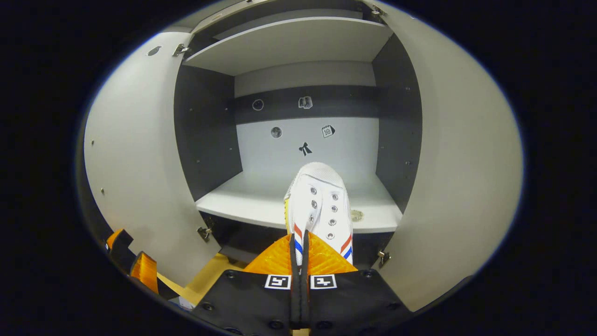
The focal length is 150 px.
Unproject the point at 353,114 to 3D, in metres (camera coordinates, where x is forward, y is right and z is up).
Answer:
(0.407, 0.165, 0.200)

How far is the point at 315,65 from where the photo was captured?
35.9 centimetres

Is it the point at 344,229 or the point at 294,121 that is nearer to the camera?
the point at 344,229

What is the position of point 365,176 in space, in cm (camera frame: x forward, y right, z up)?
(45.0, 21.3, -1.9)

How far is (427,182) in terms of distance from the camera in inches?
5.42

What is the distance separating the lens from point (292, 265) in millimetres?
82

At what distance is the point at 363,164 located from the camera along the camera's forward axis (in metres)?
0.464

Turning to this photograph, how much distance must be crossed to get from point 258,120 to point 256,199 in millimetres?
304

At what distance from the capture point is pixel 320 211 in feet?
0.512

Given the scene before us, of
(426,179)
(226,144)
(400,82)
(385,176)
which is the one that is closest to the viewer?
(426,179)

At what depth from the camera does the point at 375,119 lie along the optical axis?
39.6 cm

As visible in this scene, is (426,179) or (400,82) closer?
(426,179)

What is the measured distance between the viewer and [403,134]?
24.1cm

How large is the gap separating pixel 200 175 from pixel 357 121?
0.490 m

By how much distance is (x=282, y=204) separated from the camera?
323mm

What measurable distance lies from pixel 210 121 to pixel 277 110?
0.712 feet

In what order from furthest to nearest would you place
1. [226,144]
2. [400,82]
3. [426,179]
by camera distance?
1. [226,144]
2. [400,82]
3. [426,179]

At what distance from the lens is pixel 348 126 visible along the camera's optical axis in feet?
1.400

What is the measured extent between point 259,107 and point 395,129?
1.384ft

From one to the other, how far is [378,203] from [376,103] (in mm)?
335

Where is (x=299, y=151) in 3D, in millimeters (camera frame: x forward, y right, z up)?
(491, 0, 76)

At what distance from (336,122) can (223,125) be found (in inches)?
14.36

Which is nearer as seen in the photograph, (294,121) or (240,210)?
(240,210)
